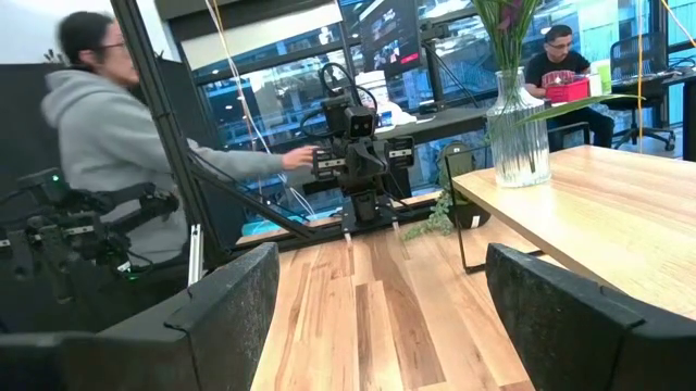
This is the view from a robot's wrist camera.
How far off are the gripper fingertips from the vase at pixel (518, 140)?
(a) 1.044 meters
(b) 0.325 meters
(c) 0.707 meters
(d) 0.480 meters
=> b
